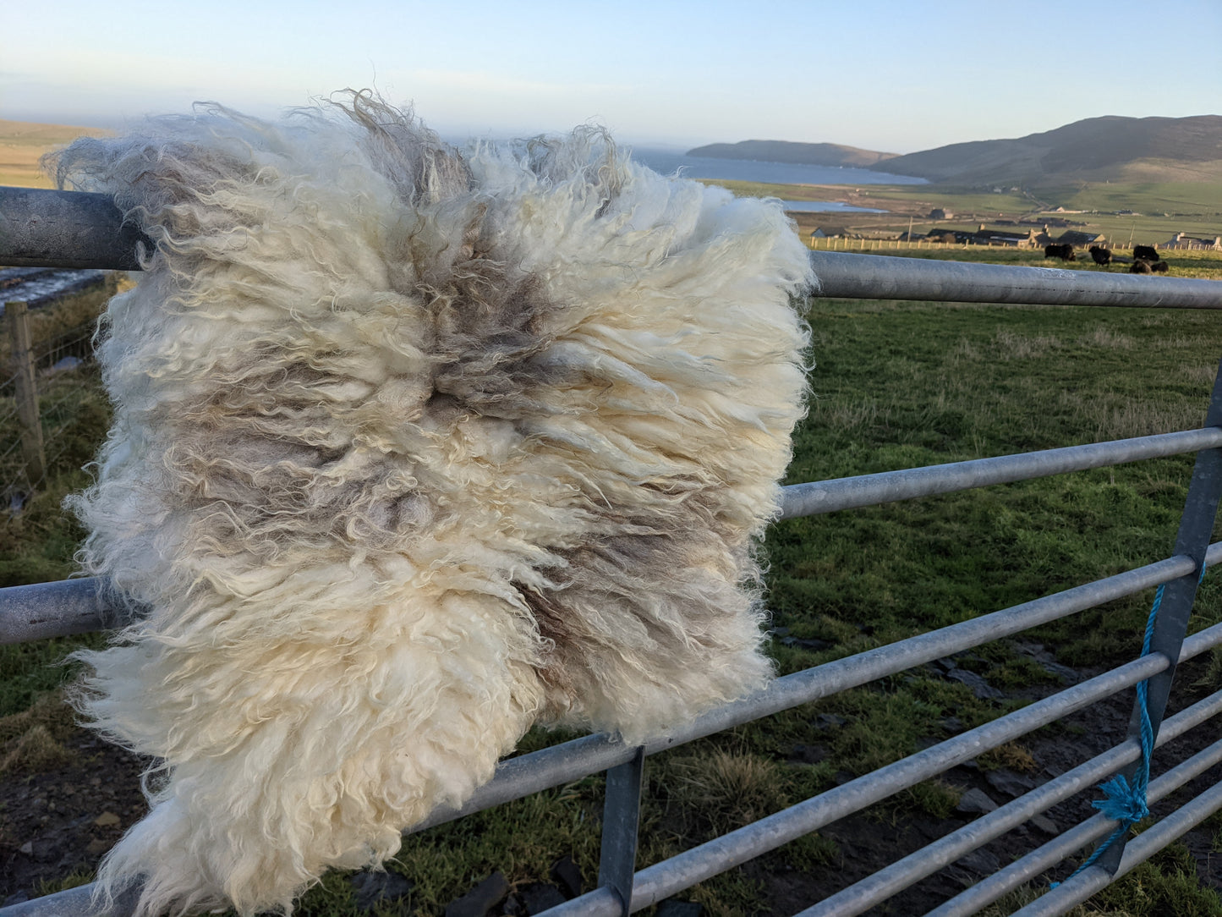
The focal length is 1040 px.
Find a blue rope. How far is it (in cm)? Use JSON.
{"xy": [1120, 788], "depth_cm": 177.1}
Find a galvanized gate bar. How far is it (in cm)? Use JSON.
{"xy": [809, 689], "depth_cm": 120.6}
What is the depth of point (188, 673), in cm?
82.4
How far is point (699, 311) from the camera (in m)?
0.918
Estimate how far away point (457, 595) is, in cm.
86.9
